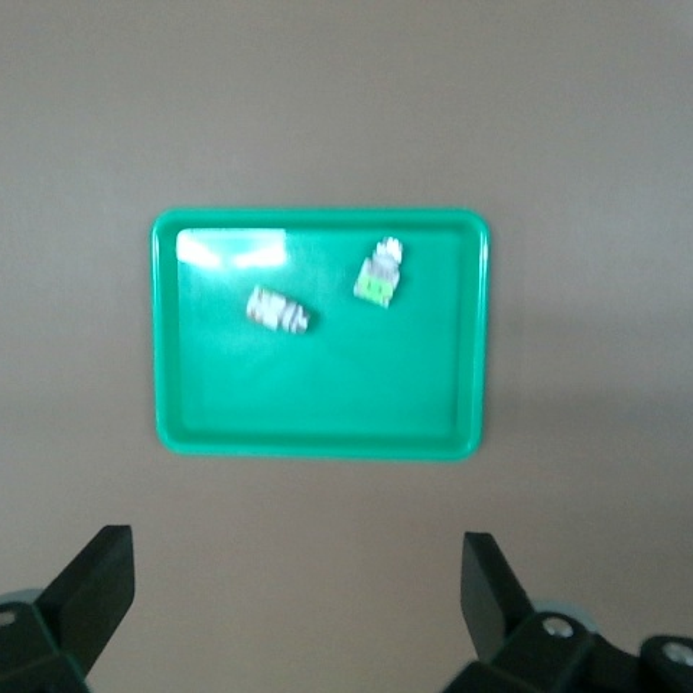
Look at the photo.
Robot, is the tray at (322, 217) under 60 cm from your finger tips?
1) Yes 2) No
1)
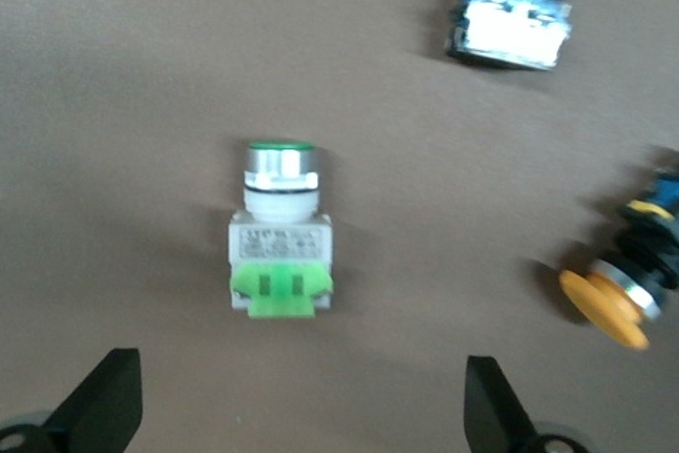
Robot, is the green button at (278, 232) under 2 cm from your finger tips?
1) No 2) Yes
1)
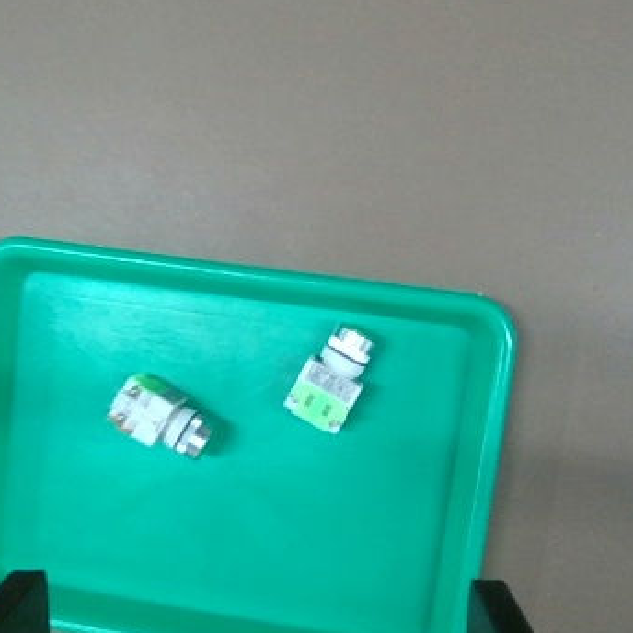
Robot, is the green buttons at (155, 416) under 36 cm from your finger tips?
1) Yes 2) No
1)
